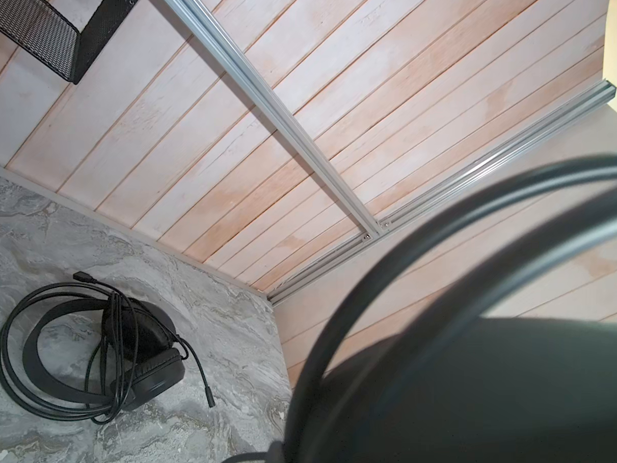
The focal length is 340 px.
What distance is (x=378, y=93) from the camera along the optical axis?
68.8 cm

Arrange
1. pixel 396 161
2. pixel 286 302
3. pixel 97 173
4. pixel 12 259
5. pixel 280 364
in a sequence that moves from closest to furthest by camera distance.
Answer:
pixel 12 259 < pixel 97 173 < pixel 396 161 < pixel 280 364 < pixel 286 302

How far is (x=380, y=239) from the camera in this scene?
960mm

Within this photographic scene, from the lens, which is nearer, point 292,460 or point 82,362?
point 292,460

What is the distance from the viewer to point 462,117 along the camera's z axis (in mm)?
791

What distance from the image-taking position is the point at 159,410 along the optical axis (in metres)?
0.526

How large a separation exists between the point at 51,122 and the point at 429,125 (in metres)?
0.706

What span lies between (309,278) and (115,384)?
0.654 meters

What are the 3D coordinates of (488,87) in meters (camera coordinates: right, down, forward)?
(0.370, -0.273, 0.754)

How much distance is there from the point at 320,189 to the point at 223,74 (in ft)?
1.107

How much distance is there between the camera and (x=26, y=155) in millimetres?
548

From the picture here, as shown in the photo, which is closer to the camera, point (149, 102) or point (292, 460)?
point (292, 460)

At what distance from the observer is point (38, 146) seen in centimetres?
54.5

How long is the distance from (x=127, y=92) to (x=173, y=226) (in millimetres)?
289

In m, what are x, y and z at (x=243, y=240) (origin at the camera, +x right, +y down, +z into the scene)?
(-0.166, 0.026, 0.862)

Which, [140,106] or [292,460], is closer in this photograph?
[292,460]

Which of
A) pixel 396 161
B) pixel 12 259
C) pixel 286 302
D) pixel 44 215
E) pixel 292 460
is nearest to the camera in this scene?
pixel 292 460

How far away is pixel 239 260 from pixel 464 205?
86.3cm

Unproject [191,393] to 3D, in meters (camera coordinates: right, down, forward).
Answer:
(-0.214, 0.278, 0.598)

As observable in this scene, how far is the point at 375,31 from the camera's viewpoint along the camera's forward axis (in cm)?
60.3

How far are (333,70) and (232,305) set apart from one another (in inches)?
21.42

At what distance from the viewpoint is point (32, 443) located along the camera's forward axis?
368 mm

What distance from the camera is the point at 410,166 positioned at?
855mm
